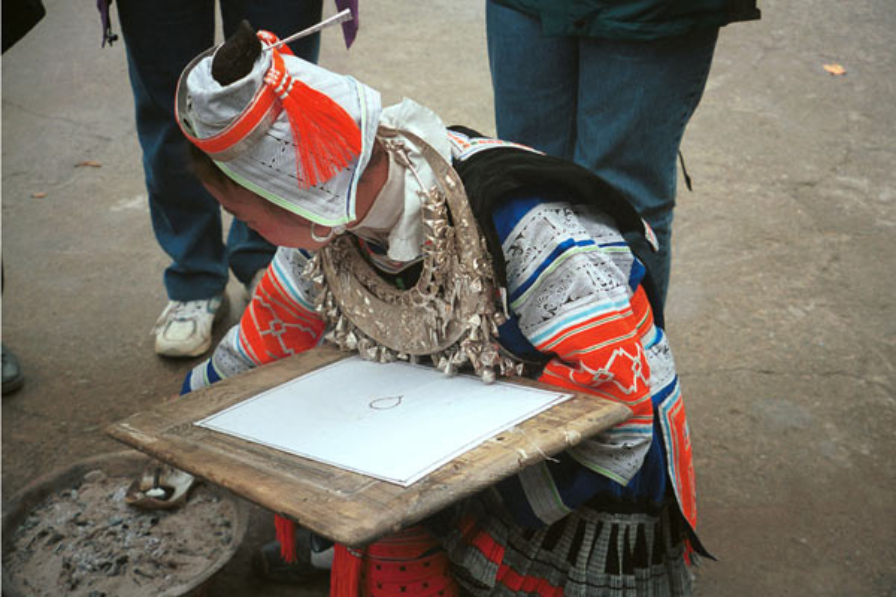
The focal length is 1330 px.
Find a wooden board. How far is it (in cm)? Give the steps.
Location: (339, 487)
Endpoints: (111, 433), (630, 415)
Span in the image = √((630 - 111)² + (433 - 415)²) = 519 px
Actual span ≈ 48.3 cm
Depth = focal length × actual span / span in the image = 1330 × 48.3 / 519 = 123.8 cm
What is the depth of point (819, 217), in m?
2.677
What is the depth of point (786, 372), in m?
2.126
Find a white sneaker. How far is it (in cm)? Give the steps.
Location: (188, 326)
Endpoints: (156, 349), (226, 297)
Span in the image = √((226 - 156)² + (349 - 297)²) = 87 px
Actual span ≈ 14.7 cm
Depth = focal length × actual span / span in the image = 1330 × 14.7 / 87 = 224.7 cm
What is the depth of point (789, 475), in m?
1.881
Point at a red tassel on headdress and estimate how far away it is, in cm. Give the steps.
Location: (312, 123)
Endpoints: (263, 32), (338, 172)
Span in the image = √((338 - 263)² + (172 - 32)²) = 159 px
Actual span ≈ 15.4 cm
Depth = focal length × actual span / span in the image = 1330 × 15.4 / 159 = 128.8 cm
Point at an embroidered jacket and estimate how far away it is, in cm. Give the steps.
Location: (551, 324)
Endpoints: (265, 275), (681, 400)
Span in the image = √((681 - 265)² + (400 - 275)²) = 434 px
Actual span ≈ 44.6 cm
Depth = focal length × actual span / span in the image = 1330 × 44.6 / 434 = 136.7 cm
